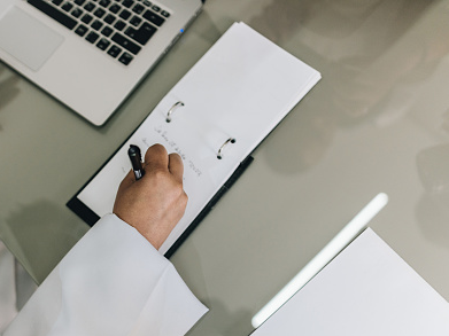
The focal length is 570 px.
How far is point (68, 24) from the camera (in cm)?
94.3
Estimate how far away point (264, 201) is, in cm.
83.0
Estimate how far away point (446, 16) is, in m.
0.860
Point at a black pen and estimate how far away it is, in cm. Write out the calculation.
Location: (136, 161)
Edge pixels: (132, 145), (139, 179)
Size in the image = √((139 - 132)² + (179 - 145)²) = 35 px
True size ≈ 5.0 cm
Depth = focal length · true size / size in the image = 570 · 5.0 / 35 = 81.4 cm
